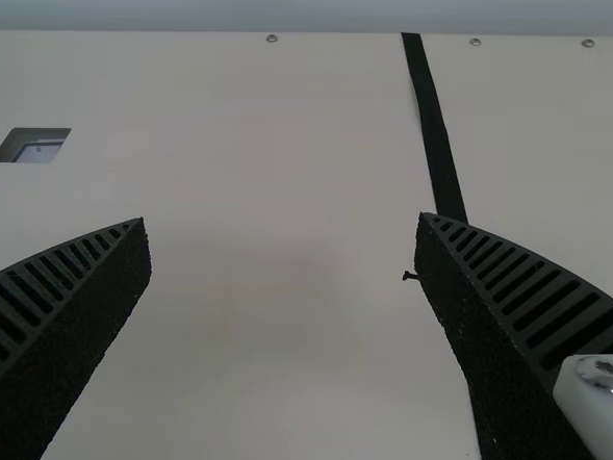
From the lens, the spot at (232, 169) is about 38.1 centimetres away.
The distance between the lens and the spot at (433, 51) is 50.2 centimetres.
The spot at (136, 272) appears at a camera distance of 11.1 centimetres.
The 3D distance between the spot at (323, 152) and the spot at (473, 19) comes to 33.9 centimetres.
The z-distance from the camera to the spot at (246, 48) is 50.9 centimetres.
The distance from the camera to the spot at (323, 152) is 39.4 centimetres.
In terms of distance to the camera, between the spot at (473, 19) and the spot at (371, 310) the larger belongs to the spot at (473, 19).
